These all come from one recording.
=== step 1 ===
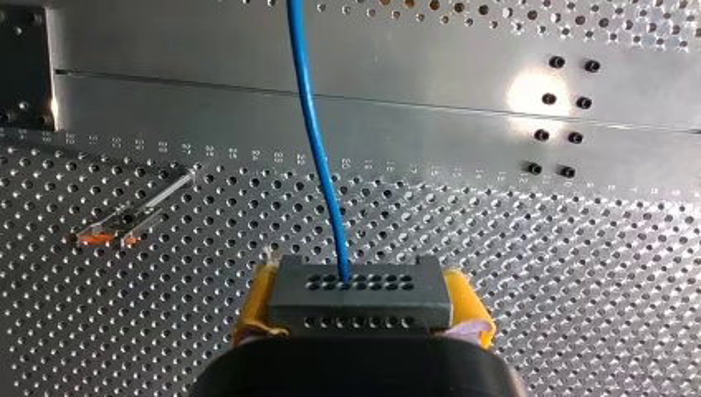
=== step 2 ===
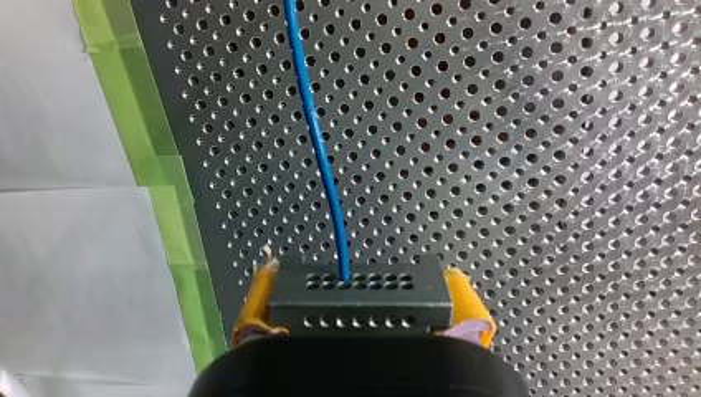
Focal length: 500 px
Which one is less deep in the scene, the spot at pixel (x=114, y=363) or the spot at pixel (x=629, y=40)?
The spot at pixel (x=629, y=40) is closest.

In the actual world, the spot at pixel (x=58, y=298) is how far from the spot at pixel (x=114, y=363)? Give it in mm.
Roughly 95 millimetres.

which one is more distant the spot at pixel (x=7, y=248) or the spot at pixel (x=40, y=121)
The spot at pixel (x=7, y=248) is the more distant one.

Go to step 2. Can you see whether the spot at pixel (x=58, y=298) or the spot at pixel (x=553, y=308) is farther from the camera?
The spot at pixel (x=58, y=298), it's more distant.

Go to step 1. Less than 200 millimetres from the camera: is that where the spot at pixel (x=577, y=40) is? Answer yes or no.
No.

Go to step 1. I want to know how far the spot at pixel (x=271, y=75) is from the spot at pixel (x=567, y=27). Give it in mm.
That's roughly 246 millimetres.

